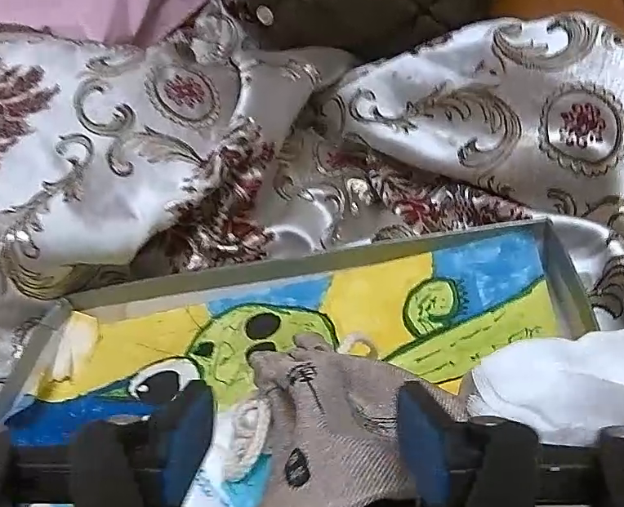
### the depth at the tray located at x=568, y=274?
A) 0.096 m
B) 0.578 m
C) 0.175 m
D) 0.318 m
D

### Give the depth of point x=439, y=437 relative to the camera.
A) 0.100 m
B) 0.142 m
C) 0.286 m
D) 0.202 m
A

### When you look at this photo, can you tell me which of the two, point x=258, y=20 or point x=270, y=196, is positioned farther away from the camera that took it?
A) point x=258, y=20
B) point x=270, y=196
A

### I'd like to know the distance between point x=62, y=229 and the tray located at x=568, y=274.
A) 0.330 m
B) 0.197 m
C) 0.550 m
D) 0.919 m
A

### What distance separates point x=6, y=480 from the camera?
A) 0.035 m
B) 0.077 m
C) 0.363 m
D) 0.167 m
B

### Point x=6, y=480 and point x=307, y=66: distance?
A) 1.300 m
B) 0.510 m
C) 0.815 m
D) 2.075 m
B

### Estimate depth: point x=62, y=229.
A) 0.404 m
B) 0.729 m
A

